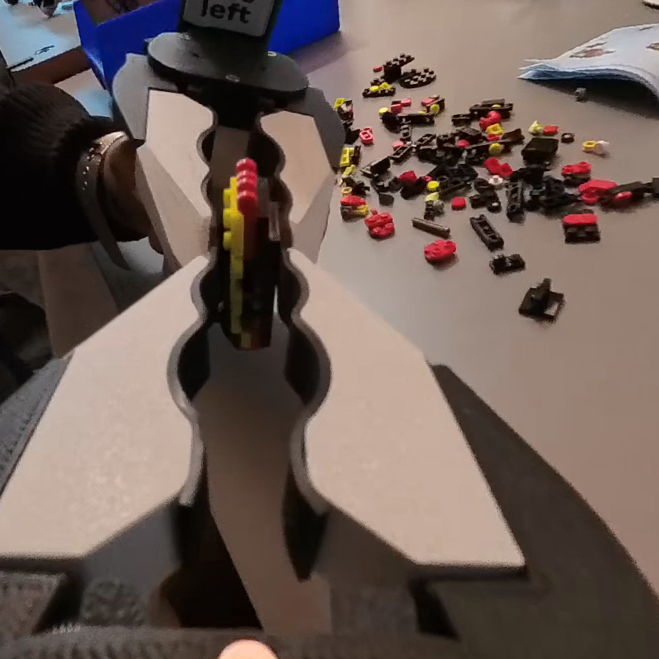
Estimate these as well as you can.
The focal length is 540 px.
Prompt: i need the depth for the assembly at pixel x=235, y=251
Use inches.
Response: Estimated at 5.2 inches.

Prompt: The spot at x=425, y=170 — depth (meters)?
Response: Its depth is about 0.389 meters.

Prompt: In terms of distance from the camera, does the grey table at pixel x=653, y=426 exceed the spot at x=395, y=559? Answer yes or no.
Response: yes

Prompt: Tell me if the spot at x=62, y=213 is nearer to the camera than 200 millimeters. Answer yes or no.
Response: no

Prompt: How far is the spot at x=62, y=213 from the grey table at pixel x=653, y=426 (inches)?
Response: Just about 12.2 inches.

